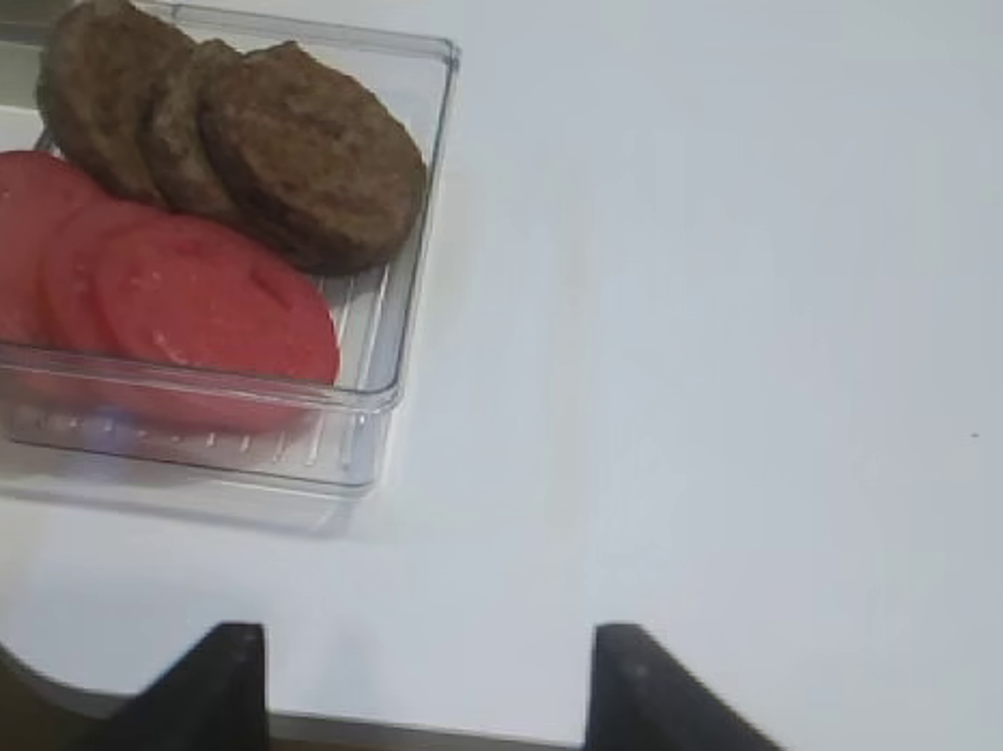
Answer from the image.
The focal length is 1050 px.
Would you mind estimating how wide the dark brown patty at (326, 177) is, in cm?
8.3 cm
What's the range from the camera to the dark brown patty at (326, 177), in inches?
14.7 in
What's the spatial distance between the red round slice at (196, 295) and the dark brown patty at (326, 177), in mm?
71 mm
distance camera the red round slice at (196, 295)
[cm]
33.8 cm
